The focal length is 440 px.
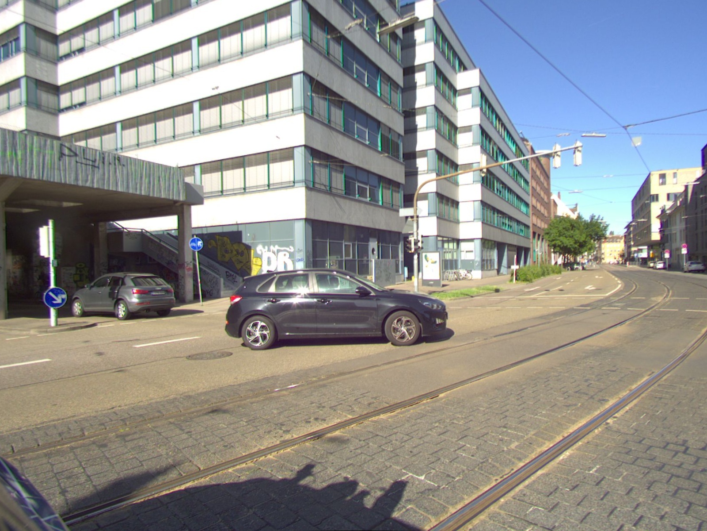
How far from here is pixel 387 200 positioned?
107 ft

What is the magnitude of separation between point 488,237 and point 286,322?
1653 inches

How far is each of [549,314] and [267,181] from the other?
54.8 feet

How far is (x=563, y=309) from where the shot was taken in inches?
578

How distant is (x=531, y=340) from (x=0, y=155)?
16242 mm

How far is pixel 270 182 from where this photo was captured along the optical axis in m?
24.3

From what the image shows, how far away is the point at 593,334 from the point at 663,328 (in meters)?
1.85

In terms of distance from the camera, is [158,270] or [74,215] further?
[158,270]

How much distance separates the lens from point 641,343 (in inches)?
305

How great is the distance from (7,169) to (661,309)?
21.2m

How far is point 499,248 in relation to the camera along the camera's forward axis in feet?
186

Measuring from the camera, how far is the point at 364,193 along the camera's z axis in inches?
1177

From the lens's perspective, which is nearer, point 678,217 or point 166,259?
point 166,259

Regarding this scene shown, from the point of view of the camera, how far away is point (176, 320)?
53.0 feet

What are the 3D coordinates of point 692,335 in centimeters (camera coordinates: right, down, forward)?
(669, 133, 858)

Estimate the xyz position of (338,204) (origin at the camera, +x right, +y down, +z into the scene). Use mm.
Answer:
(-892, -3499, 26023)

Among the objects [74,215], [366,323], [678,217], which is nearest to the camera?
[366,323]

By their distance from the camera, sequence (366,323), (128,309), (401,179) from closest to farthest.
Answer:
(366,323)
(128,309)
(401,179)

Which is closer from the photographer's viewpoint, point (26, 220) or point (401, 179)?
point (26, 220)

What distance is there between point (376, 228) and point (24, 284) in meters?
23.8

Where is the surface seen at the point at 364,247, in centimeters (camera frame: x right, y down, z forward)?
(75, -115, 2922)

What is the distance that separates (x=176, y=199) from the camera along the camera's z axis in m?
19.8

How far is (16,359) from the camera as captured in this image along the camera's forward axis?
830cm
